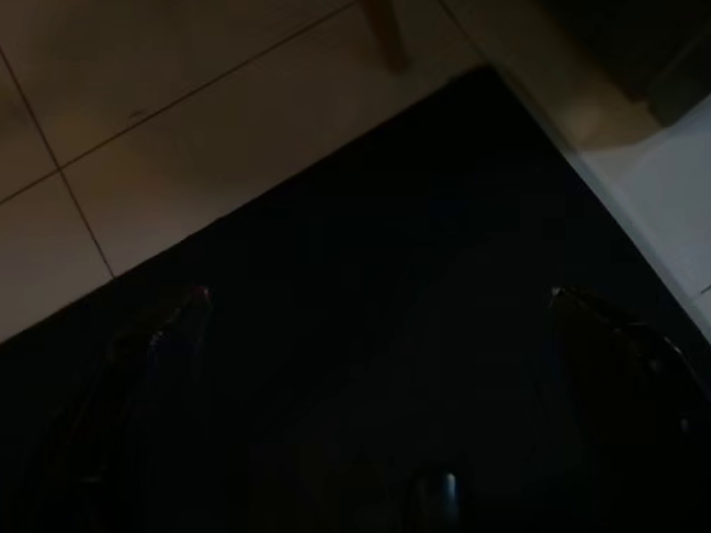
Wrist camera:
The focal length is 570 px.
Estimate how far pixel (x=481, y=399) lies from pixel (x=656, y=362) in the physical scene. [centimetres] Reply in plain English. They're about 53.2 cm apart.
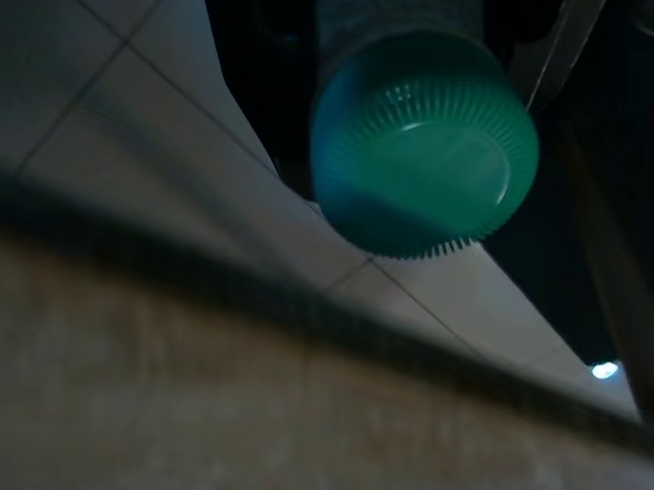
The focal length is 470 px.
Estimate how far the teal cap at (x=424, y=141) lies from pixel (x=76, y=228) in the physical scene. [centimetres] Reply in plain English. They're about 5.7 cm apart.
